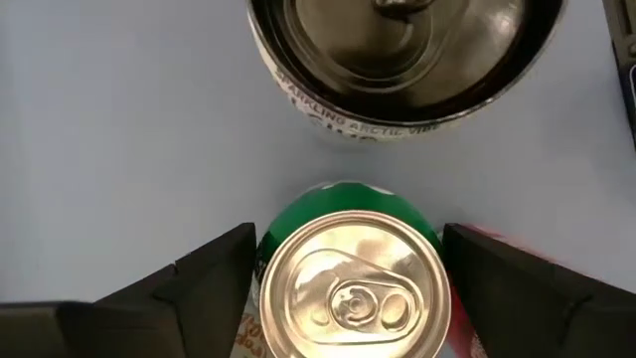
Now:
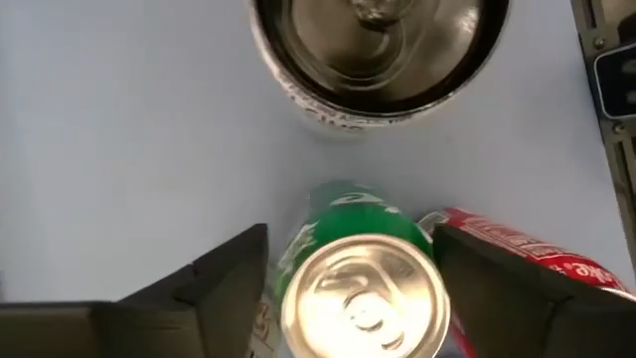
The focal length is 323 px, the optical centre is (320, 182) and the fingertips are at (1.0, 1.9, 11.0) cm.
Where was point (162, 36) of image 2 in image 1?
[160, 36]
